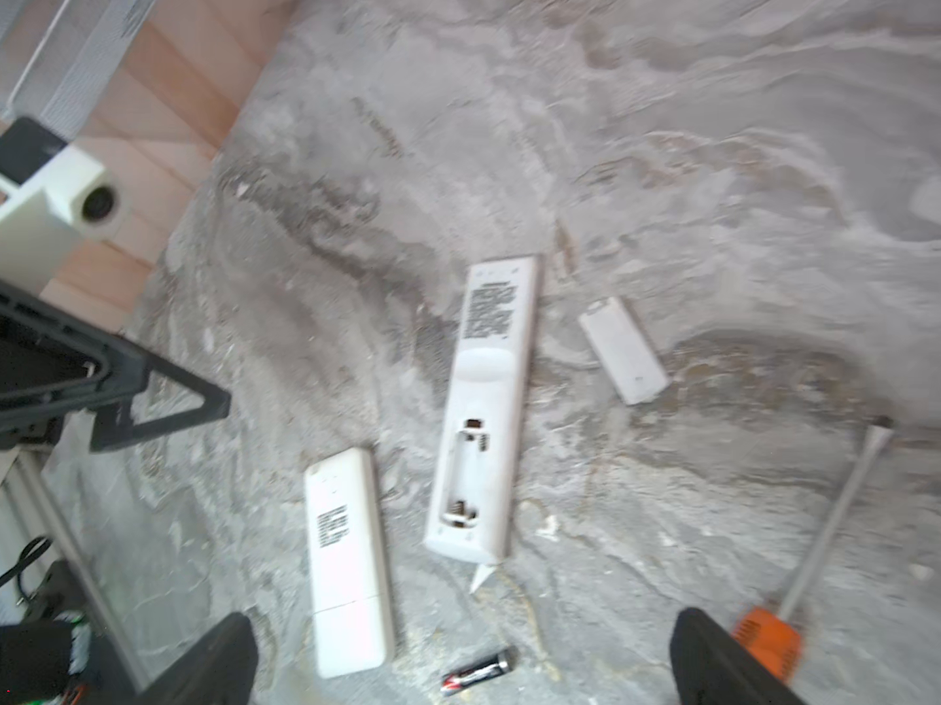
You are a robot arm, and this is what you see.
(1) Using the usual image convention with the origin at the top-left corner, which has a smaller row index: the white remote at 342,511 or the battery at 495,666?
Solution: the white remote
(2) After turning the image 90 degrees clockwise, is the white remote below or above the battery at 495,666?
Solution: above
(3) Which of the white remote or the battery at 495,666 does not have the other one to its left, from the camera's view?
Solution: the white remote
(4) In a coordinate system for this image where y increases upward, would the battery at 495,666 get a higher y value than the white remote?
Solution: no
